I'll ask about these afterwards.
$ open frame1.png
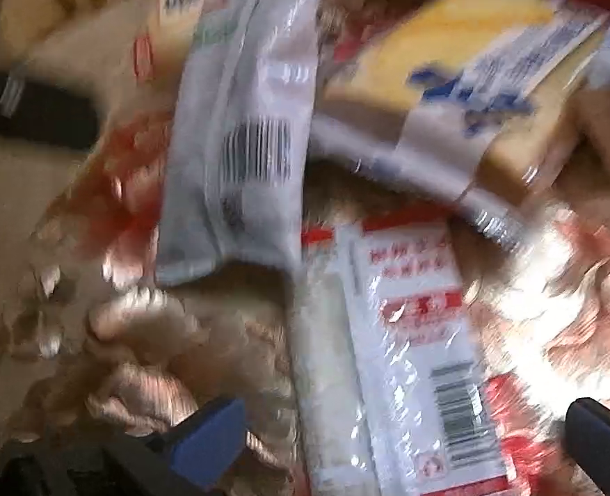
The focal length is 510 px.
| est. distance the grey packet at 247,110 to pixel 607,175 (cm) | 16.3 |
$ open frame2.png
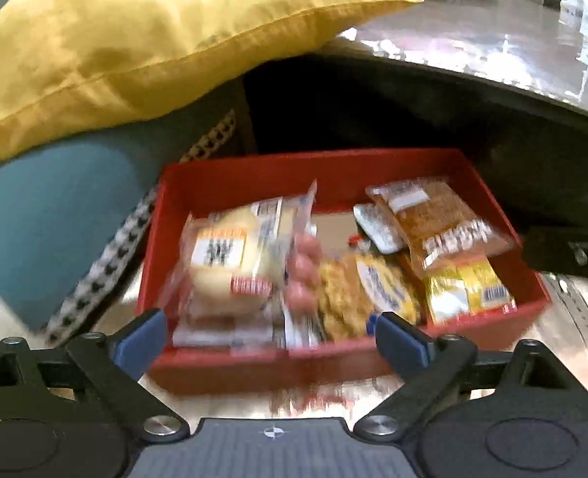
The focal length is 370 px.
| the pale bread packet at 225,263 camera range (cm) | 25.2 |
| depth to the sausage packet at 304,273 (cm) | 26.0 |
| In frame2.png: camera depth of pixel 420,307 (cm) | 26.7 |
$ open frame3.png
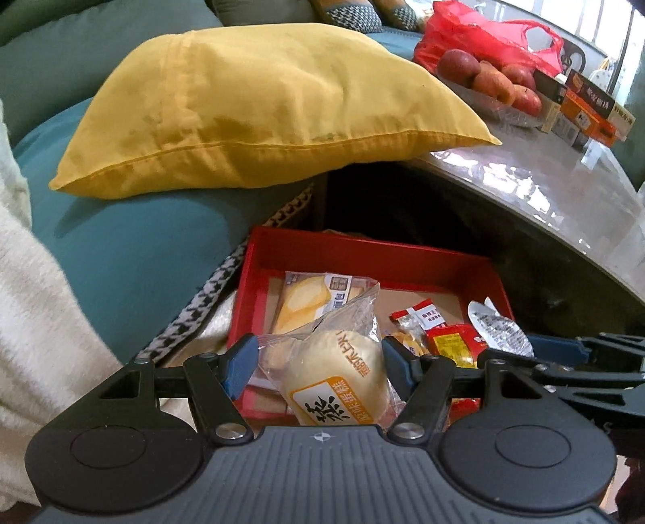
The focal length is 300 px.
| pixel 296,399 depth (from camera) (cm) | 13.5 |
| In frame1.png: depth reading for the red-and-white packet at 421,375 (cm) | 17.6 |
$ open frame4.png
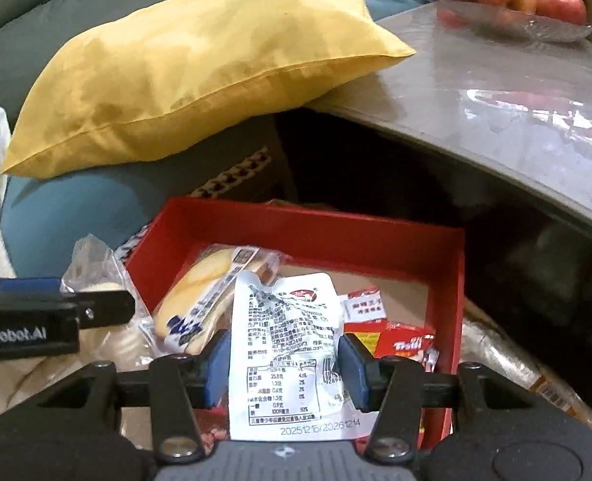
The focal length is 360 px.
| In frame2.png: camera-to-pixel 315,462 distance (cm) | 5.2 |
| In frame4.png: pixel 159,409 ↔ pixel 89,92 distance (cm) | 31.7 |
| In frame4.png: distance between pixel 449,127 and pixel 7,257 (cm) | 40.5 |
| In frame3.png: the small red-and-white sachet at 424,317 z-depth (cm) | 32.9 |
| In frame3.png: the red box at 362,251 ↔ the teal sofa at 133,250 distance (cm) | 24.9 |
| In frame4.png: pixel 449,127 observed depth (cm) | 22.9 |
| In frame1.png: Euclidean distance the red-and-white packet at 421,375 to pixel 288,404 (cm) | 5.0 |
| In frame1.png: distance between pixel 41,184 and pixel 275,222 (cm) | 17.7 |
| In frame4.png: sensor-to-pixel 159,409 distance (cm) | 6.6 |
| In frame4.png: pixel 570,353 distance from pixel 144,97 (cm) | 43.0 |
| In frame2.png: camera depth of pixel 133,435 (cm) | 5.6 |
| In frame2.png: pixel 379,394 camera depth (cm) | 26.0 |
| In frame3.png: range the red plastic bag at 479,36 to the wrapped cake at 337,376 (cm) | 70.6 |
